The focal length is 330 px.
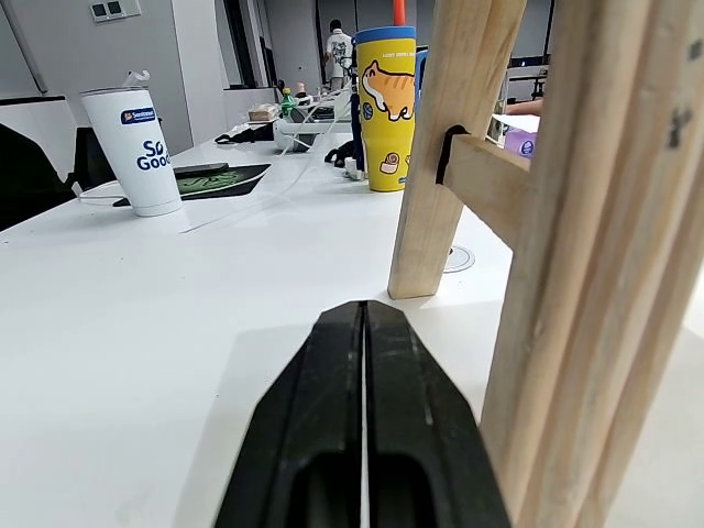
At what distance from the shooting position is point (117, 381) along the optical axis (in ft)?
0.66

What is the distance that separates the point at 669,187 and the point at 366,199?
1.478 feet

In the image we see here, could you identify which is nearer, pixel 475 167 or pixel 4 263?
pixel 475 167

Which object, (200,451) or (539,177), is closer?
(539,177)

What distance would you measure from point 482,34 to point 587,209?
0.412 ft

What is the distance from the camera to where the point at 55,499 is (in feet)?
0.46

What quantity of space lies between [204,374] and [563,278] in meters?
0.20

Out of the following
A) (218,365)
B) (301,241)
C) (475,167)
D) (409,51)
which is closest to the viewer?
(475,167)

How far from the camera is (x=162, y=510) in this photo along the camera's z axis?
0.13 m

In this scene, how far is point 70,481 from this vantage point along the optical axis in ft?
0.48

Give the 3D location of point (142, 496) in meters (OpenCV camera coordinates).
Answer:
(-0.091, 0.087, 0.139)

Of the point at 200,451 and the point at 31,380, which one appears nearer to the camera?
the point at 200,451

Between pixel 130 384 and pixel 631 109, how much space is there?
249 mm

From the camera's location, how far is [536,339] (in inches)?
3.04

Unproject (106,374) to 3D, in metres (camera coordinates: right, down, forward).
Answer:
(-0.157, 0.053, 0.208)

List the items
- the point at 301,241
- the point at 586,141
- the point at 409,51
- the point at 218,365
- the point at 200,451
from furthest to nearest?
1. the point at 409,51
2. the point at 301,241
3. the point at 218,365
4. the point at 200,451
5. the point at 586,141

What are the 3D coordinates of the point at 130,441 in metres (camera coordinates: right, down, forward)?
(-0.112, 0.075, 0.164)

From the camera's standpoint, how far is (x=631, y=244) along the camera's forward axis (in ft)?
0.22

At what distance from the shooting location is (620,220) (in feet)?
0.22

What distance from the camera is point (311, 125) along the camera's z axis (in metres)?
0.89

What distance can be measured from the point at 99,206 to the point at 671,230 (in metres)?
0.75

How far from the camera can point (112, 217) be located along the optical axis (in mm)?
522

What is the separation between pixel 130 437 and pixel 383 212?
0.35 meters
